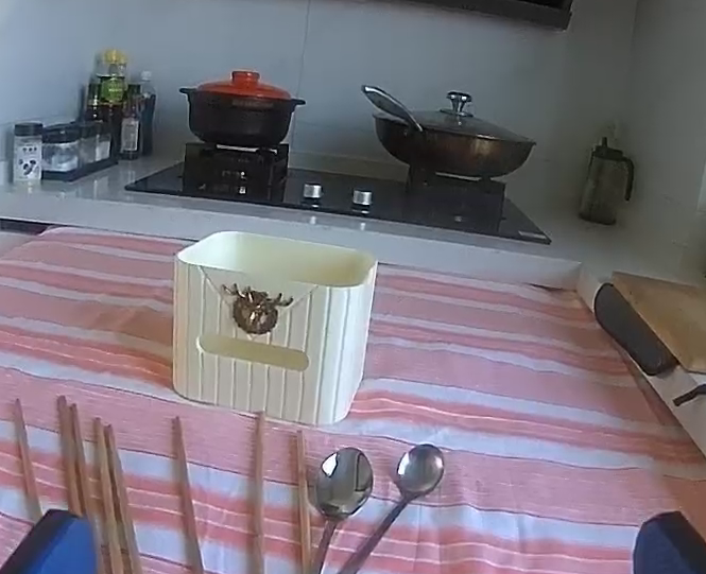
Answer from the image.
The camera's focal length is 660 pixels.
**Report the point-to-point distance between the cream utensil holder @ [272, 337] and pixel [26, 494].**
0.230 m

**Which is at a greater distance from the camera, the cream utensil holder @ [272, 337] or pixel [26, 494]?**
the cream utensil holder @ [272, 337]

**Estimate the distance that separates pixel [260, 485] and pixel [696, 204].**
0.944 m

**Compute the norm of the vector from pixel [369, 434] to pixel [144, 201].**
0.652 m

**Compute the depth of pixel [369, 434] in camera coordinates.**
0.538 m

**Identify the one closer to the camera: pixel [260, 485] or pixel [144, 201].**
pixel [260, 485]

